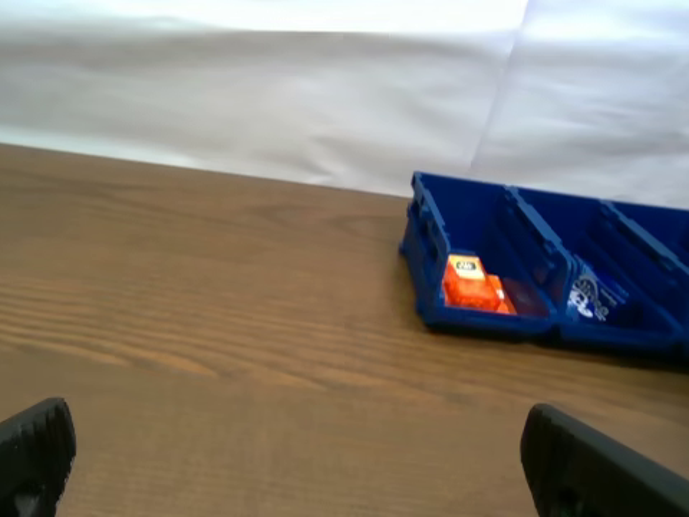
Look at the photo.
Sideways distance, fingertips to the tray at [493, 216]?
0.182 m to the right
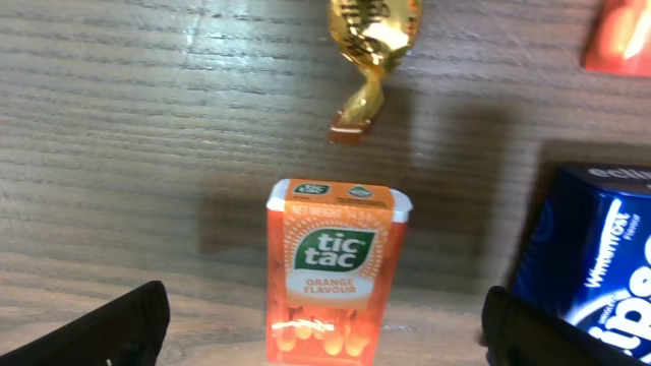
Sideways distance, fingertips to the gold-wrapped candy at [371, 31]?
0.011 m to the right
